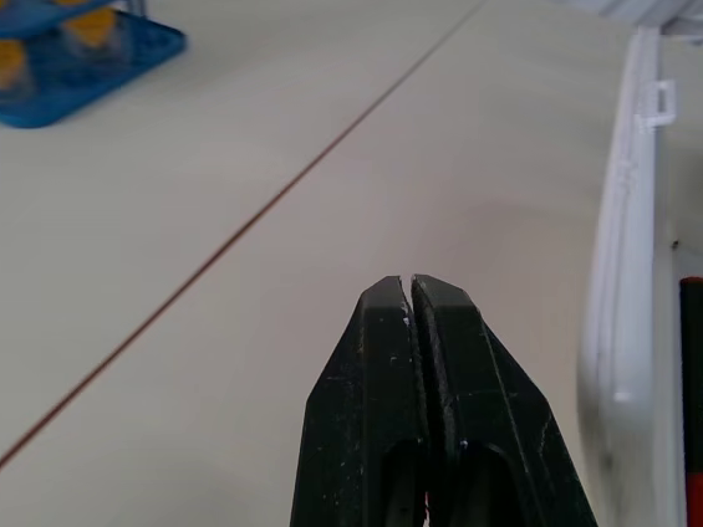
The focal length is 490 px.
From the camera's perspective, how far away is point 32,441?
0.130m

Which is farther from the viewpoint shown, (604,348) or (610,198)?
(610,198)

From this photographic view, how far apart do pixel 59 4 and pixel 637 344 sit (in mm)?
271

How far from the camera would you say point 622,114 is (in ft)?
0.406

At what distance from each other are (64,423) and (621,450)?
0.135 meters

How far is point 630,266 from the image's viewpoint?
7.8 cm

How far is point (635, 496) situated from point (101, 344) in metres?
0.146

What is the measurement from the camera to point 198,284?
17.7cm

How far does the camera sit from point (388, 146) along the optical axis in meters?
0.263

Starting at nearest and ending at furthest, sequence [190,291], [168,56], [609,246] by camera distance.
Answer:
[609,246], [190,291], [168,56]

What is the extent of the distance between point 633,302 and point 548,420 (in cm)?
2.4

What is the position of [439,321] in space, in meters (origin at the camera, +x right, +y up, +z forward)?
(0.013, -0.009, 0.075)

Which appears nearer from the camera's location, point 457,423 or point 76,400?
point 457,423

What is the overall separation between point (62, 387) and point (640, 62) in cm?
20.0

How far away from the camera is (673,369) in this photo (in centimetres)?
16.2

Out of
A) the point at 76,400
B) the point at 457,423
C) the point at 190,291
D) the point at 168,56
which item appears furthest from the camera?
the point at 168,56

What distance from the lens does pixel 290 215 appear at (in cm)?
21.0

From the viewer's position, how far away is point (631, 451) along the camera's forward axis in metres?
0.066

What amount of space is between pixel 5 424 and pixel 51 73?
181mm

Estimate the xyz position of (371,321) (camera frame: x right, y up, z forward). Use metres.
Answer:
(0.003, -0.009, 0.074)

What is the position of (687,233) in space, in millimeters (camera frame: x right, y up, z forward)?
(170, 15, 243)

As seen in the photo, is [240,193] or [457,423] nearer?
[457,423]

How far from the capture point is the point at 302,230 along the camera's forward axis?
0.673 ft
